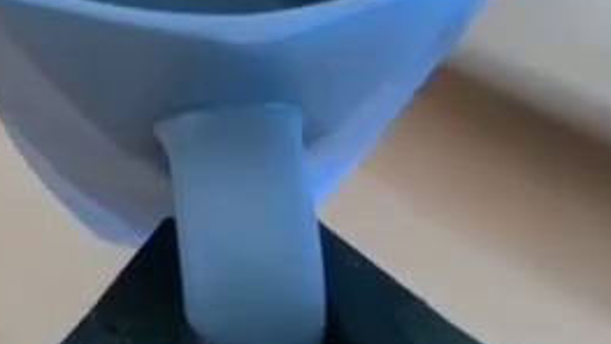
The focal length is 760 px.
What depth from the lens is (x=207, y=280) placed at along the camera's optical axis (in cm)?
7.8

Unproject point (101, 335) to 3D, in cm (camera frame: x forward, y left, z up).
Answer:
(6.8, 1.9, -1.5)

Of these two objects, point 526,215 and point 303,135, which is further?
point 526,215

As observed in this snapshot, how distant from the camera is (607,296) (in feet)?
0.84

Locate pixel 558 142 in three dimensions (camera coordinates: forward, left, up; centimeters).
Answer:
(28.5, -8.5, 1.1)

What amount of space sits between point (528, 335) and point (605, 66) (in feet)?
0.28

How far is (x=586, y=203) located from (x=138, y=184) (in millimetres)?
203

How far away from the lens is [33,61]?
0.08 meters

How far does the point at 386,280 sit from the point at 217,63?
0.098 feet

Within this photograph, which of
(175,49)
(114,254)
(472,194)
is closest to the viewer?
(175,49)

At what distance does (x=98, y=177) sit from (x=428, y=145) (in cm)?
18.6

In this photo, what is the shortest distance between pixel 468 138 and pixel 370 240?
55mm

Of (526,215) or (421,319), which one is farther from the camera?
(526,215)

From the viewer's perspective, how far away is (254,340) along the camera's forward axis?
0.08 m

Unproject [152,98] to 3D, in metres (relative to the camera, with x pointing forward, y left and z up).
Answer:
(0.083, 0.017, 0.008)

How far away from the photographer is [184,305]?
77mm

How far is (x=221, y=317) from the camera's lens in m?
0.08

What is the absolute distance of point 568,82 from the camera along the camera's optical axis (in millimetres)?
244

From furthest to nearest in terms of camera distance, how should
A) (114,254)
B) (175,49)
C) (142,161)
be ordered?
(114,254) → (142,161) → (175,49)

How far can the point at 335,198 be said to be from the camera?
26.5cm

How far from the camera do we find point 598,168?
28.0cm

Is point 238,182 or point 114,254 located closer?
point 238,182

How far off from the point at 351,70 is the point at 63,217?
0.618 ft
